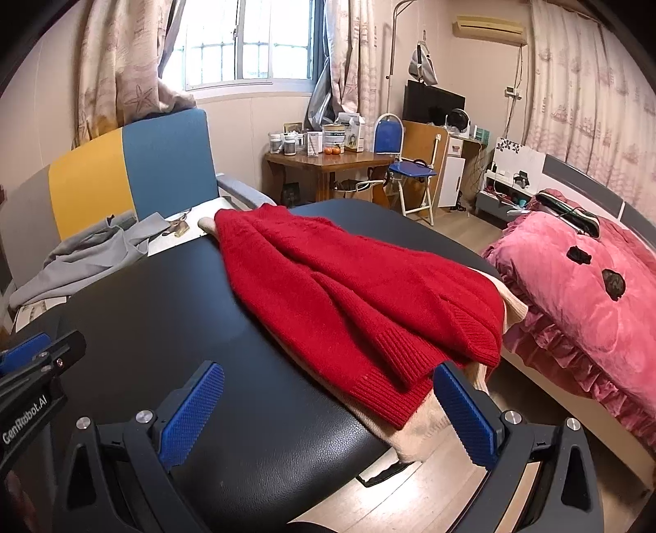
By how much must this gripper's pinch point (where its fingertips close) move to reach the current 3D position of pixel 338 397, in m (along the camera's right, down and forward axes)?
(0.012, 0.082, 0.120)

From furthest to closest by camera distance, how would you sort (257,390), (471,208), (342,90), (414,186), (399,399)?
1. (471,208)
2. (414,186)
3. (342,90)
4. (257,390)
5. (399,399)

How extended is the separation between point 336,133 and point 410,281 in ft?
3.899

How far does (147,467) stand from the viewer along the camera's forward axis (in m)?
0.039

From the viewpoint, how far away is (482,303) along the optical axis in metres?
0.330

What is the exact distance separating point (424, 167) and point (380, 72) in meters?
0.824

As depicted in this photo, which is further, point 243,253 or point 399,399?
point 243,253

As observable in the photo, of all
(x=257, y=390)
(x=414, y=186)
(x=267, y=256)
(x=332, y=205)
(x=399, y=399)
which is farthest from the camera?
(x=414, y=186)

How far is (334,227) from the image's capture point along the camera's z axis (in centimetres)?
47.5

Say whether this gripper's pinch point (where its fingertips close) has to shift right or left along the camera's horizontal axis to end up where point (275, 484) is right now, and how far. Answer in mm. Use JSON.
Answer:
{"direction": "left", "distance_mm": 49}

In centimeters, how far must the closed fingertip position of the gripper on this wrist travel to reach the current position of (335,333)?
15.9

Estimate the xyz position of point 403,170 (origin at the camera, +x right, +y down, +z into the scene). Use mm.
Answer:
(536, -811, 1573)

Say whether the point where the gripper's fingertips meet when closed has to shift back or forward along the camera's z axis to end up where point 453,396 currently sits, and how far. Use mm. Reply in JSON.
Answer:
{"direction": "back", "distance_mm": 45}

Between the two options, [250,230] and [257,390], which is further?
[250,230]

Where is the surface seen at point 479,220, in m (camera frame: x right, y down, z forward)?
(1.480, -0.637, 2.066)

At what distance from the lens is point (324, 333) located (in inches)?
11.29

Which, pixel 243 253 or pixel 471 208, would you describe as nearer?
pixel 243 253

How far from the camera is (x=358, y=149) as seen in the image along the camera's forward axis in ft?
4.305

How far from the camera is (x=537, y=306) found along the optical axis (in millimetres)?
537

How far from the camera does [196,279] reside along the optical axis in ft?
1.366

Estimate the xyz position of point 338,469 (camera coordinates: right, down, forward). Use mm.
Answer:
(11, 177, 196)

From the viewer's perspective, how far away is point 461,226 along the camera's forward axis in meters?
1.898

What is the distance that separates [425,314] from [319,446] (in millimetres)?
194

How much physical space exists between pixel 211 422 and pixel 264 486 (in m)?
0.091

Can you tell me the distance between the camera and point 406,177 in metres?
1.789

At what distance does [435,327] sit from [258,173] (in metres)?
1.386

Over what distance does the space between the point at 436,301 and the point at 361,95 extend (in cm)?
152.3
